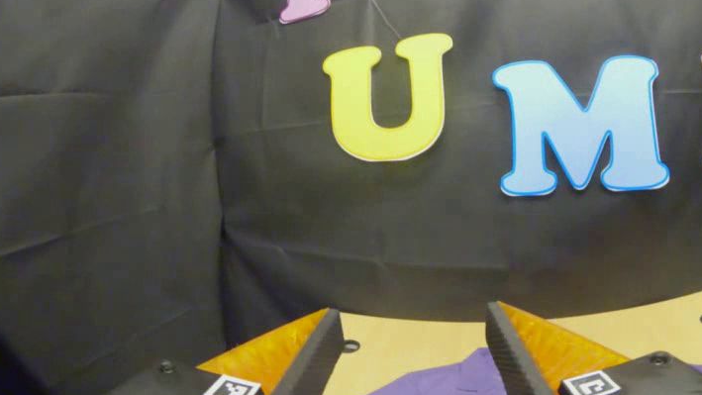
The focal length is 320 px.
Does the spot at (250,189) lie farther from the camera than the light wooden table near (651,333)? Yes
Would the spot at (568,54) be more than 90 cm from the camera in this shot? No
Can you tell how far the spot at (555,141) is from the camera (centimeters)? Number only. 57.0
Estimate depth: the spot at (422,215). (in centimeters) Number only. 76.2
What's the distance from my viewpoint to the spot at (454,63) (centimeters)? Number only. 67.0
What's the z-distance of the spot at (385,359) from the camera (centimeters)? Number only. 63.8
